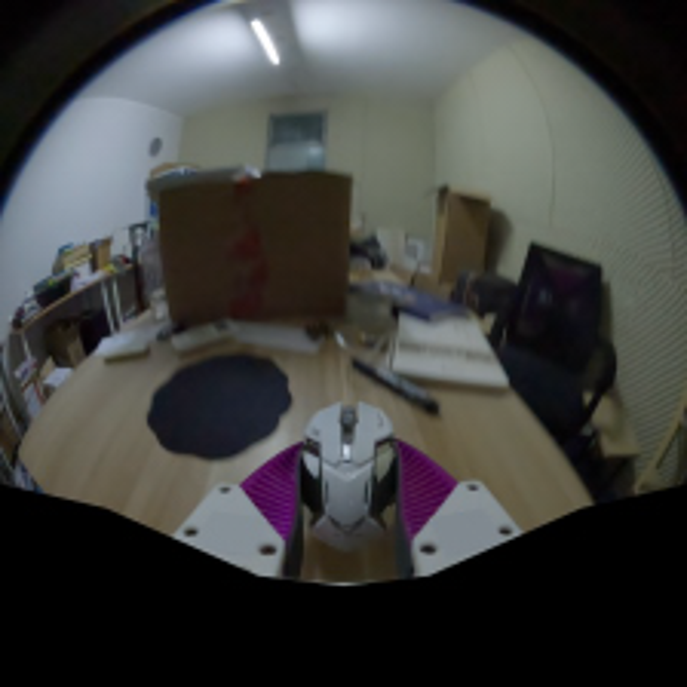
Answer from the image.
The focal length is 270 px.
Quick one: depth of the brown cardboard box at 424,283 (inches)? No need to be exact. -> 93 in
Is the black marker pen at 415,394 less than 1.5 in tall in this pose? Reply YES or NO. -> YES
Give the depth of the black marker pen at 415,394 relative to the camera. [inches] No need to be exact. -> 12 in
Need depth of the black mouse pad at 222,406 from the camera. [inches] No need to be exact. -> 12 in
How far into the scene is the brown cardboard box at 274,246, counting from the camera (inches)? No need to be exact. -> 20 in
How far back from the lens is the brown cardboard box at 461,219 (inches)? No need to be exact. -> 70 in
